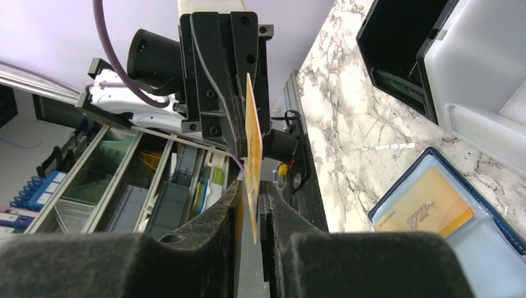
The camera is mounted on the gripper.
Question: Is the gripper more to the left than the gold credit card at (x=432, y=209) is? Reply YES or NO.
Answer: YES

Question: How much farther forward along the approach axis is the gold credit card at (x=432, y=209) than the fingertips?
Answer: Around 0.9 in

